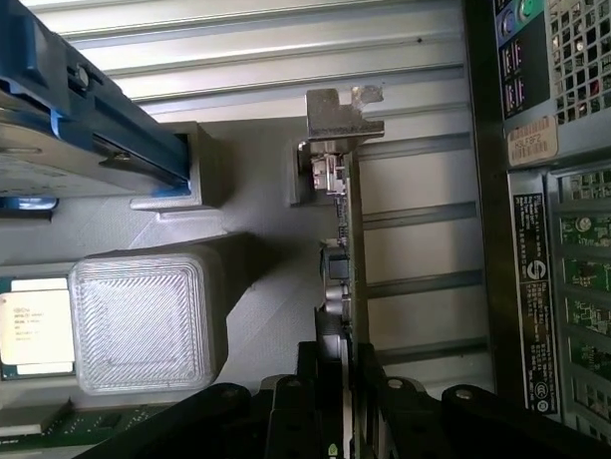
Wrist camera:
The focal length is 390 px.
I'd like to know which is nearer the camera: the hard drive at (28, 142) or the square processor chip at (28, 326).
The hard drive

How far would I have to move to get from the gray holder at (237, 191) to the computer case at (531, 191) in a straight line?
158 mm

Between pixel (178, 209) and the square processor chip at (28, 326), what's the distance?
100 mm

